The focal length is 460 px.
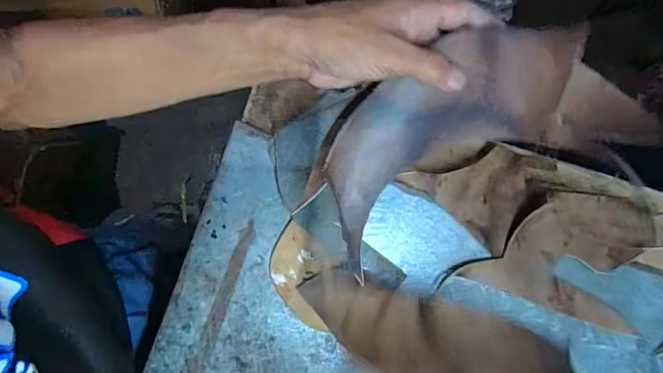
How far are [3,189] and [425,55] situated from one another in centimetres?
30.3

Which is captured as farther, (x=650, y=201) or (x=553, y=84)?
(x=650, y=201)

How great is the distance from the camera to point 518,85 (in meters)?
0.308

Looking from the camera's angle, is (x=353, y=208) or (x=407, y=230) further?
(x=407, y=230)

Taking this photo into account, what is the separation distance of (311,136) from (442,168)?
0.157 metres

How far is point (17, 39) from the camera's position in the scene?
12.30 inches

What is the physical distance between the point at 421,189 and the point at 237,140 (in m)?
0.218

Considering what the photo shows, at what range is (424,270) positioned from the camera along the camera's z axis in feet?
1.692

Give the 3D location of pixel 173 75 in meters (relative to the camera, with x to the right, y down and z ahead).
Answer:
(-0.117, -0.081, 0.335)

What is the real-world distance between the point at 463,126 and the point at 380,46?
86 mm

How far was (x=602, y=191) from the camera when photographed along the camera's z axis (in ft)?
1.792

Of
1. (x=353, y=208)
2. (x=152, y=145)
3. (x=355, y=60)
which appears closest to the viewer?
(x=355, y=60)

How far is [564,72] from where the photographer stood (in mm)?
294

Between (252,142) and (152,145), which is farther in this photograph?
(152,145)

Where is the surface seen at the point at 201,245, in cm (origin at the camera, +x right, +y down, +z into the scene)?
(-14.3, 6.5, 50.0)

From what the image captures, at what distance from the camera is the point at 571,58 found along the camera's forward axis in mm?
290

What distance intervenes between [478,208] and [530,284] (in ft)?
0.343

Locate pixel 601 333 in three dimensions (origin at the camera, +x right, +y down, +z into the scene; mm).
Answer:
(304, 165, 511)

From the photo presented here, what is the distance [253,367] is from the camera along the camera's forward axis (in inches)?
19.18

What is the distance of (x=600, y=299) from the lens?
0.517m

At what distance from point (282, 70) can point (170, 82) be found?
0.090 meters

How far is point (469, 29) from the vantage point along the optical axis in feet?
1.041

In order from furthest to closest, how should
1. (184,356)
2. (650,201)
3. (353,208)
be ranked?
(650,201) → (184,356) → (353,208)
